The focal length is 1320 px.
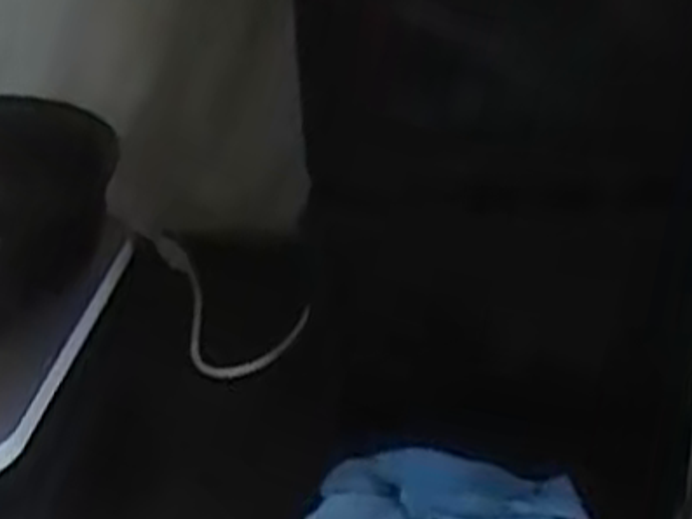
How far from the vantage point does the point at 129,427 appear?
0.972 meters

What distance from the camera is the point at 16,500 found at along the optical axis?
36.92 inches

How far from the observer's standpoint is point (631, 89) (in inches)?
30.78

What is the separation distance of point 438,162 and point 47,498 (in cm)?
36.8

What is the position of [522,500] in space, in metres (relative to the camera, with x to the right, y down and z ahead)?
(0.103, 0.142, 0.779)

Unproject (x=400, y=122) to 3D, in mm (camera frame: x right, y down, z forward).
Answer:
(35, -89, 880)

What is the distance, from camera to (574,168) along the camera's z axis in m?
0.819

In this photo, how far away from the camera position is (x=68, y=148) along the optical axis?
102.1cm

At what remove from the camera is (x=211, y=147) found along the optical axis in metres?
1.061

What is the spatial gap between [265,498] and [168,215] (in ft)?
1.030

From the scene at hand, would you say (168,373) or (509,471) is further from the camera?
(168,373)

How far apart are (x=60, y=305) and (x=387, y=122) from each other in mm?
263

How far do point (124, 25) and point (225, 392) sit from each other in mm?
328

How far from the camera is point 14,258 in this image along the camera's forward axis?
0.950 meters

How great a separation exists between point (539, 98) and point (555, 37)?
0.123 feet

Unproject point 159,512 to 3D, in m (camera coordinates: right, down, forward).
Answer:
(-0.136, 0.184, 0.948)

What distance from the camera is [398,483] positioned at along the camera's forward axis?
819 millimetres

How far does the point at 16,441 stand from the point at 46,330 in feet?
0.309

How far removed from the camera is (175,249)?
3.737ft
